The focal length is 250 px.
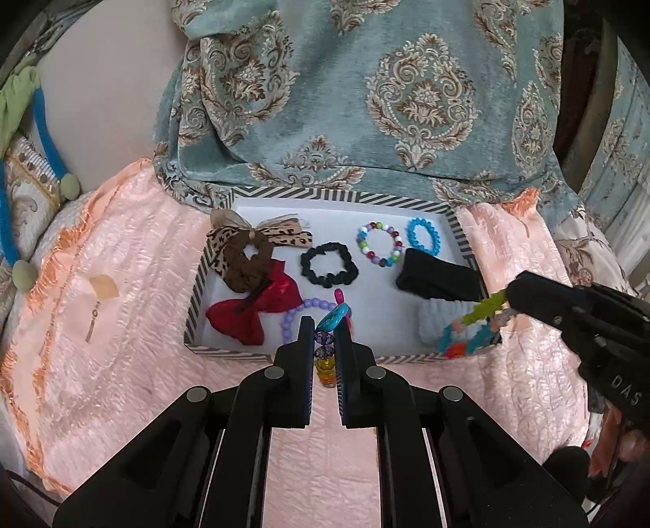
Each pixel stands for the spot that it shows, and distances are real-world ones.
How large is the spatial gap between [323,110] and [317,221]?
19.0 centimetres

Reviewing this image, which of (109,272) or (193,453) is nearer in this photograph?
(193,453)

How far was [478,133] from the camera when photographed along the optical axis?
0.353 m

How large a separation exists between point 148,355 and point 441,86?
570 mm

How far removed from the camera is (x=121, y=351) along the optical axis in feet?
0.638

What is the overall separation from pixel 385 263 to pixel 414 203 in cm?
11.6

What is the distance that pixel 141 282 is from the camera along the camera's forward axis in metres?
0.267

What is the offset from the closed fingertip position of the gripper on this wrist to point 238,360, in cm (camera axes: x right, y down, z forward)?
(-8.1, 5.8, 9.2)

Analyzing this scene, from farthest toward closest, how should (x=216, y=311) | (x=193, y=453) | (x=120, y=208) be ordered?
(x=120, y=208) → (x=216, y=311) → (x=193, y=453)

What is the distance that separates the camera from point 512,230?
35.3 cm

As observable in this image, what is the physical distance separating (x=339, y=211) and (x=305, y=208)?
50 millimetres

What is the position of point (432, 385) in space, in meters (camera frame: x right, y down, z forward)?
(0.115, 0.124, 0.221)

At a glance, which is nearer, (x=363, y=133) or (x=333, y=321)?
(x=333, y=321)

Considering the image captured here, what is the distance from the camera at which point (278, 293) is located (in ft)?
0.842

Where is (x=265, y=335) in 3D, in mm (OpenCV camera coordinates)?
(-57, 70, 241)

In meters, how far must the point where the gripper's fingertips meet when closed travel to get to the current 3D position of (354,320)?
0.138

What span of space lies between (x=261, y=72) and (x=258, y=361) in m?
0.424

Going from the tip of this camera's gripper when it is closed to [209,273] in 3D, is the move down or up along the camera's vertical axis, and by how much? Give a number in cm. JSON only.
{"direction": "up", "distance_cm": 2.7}

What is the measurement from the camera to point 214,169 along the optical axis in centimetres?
38.0

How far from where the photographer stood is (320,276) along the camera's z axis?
0.928 ft

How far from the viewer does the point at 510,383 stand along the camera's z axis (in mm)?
212

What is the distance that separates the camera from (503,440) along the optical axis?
41mm

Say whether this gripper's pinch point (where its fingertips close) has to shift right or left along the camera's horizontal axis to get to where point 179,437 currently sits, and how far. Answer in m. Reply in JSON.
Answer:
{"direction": "left", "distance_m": 0.038}

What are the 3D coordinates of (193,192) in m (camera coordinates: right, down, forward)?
(-0.209, -0.120, 0.358)

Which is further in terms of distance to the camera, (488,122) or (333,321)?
(488,122)

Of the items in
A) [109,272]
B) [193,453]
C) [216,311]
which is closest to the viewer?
[193,453]

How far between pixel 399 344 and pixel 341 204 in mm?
208
